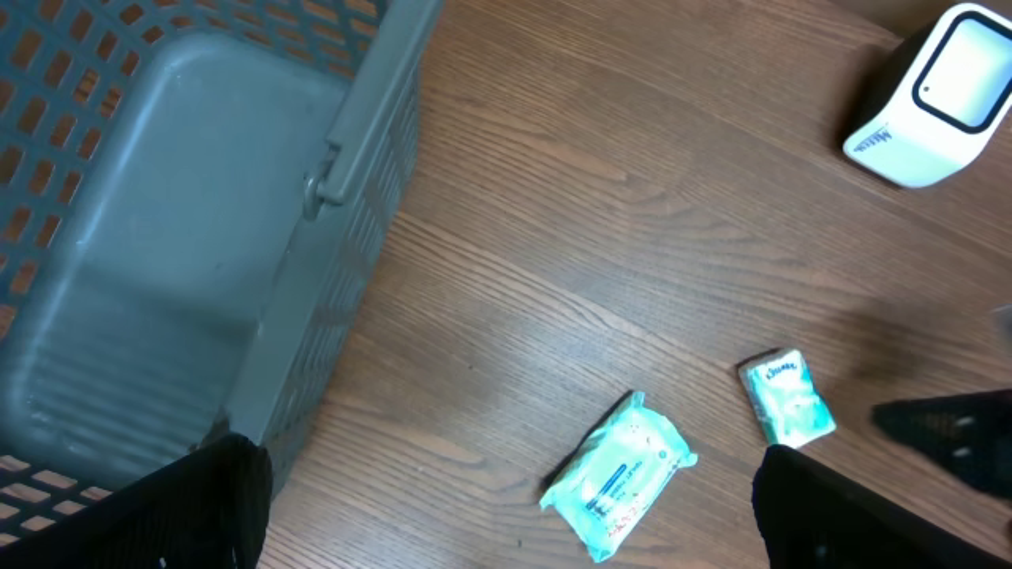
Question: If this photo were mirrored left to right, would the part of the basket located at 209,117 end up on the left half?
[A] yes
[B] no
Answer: [B] no

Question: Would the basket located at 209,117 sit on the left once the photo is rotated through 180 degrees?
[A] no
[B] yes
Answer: [A] no

